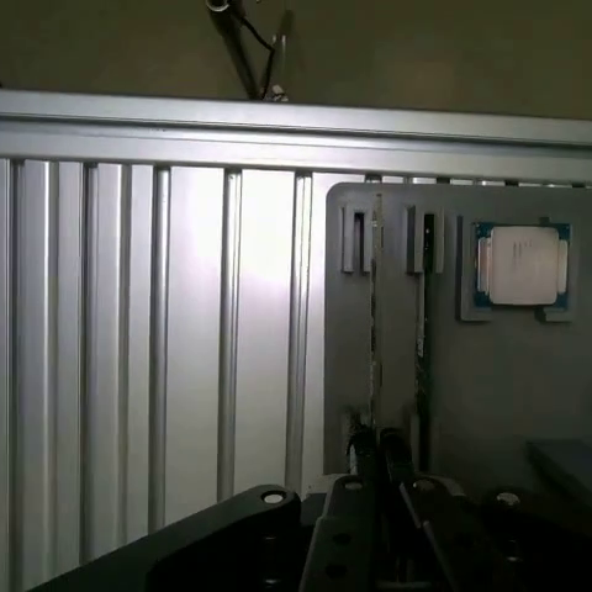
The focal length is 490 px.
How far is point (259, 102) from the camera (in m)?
0.268
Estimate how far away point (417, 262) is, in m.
0.246
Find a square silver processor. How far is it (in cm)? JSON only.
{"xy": [523, 259], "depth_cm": 25.5}
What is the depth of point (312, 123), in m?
0.269
